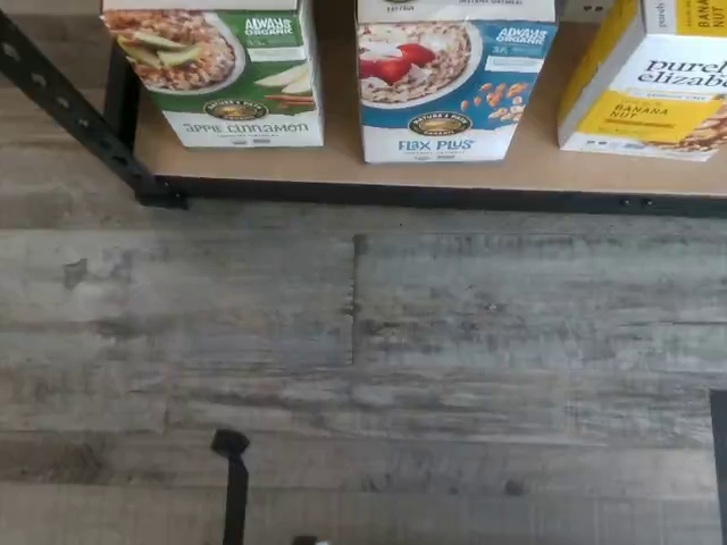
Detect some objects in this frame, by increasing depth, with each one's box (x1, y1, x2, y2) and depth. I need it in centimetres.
1. yellow cereal box: [559, 0, 727, 161], 48.0 cm
2. green oatmeal box: [102, 0, 324, 149], 48.8 cm
3. blue oatmeal box: [358, 20, 557, 164], 49.4 cm

